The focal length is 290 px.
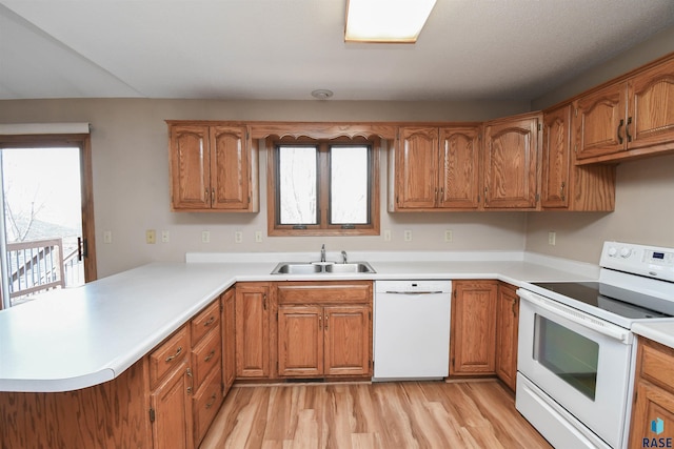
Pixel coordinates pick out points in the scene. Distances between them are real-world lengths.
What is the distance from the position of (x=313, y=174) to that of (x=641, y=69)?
2.28 m

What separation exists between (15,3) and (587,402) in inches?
137

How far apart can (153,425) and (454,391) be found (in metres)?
2.00

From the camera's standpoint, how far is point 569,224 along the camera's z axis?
2344 mm

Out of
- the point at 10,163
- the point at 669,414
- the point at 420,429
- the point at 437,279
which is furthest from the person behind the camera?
the point at 10,163

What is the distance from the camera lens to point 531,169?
229 cm

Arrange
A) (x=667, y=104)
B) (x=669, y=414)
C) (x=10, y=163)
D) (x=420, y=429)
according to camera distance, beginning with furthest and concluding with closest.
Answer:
(x=10, y=163)
(x=420, y=429)
(x=667, y=104)
(x=669, y=414)

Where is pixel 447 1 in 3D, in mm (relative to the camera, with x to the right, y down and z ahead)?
(541, -1097, 1420)

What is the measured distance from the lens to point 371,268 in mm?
2447

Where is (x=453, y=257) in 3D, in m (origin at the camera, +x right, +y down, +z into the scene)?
(1.13, 0.32, 2.81)

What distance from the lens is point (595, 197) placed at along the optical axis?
197 cm

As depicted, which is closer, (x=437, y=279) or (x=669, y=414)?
(x=669, y=414)

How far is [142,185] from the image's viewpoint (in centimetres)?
270

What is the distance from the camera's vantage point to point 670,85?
55.7 inches

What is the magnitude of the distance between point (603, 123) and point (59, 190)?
436 cm

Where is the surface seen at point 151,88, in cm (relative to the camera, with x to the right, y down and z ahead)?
(-157, -115, 245)

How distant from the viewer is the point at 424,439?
1747 mm

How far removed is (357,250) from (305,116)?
1.37 meters

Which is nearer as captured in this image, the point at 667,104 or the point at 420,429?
the point at 667,104

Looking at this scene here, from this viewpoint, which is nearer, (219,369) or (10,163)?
(219,369)

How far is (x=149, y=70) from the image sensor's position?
2.13 metres

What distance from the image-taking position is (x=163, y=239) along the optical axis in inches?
107

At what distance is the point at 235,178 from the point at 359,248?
1296 millimetres
